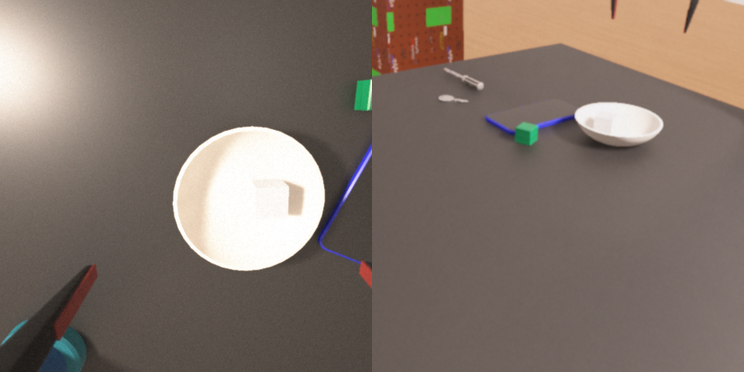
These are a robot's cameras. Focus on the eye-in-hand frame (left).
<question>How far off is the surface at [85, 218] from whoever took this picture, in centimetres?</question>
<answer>That's 31.1 centimetres.</answer>
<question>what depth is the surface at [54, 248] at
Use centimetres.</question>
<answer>It's about 32.2 centimetres away.</answer>
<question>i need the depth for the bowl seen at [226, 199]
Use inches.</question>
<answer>I'd estimate 11.5 inches.</answer>
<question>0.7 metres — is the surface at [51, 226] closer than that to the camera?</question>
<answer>yes</answer>
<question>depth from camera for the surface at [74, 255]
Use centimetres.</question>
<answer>About 32.3 centimetres.</answer>
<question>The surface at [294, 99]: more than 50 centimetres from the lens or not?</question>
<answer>no</answer>
